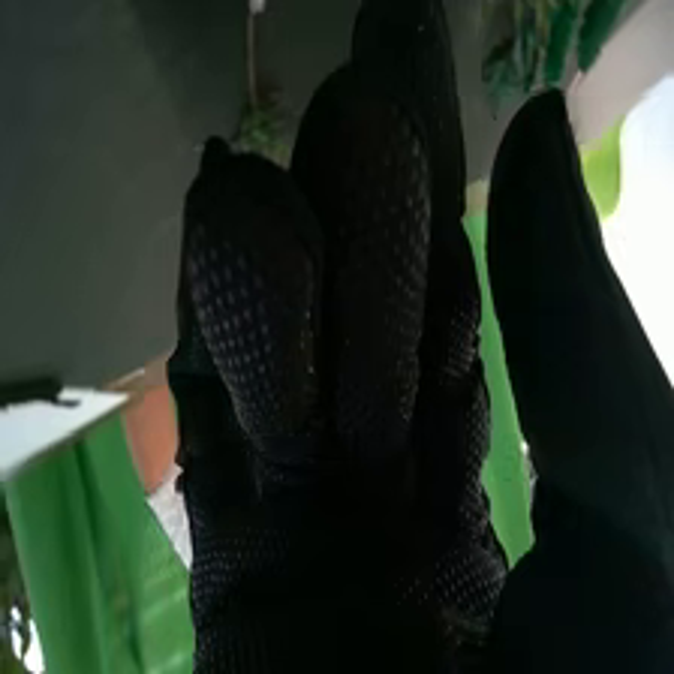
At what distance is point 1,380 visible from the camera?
0.200 meters

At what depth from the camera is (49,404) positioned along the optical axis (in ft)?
0.875

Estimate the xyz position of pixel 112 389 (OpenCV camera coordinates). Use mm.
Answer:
(-211, 29, 313)

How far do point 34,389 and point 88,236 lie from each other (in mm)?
149

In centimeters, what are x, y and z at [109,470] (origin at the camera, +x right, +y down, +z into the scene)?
(-80.4, 26.7, 117.6)

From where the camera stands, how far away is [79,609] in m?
1.132

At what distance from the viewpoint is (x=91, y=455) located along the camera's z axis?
1163mm

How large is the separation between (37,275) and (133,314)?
7.1 centimetres

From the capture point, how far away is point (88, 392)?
0.955ft

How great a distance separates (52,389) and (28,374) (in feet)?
0.135

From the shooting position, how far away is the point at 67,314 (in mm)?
174

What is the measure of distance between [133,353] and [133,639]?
1.225m

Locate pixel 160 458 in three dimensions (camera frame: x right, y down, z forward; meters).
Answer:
(-0.326, 0.127, 0.615)

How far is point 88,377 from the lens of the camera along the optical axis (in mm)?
263

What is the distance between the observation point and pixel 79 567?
1.141 m

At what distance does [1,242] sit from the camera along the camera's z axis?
0.118 m
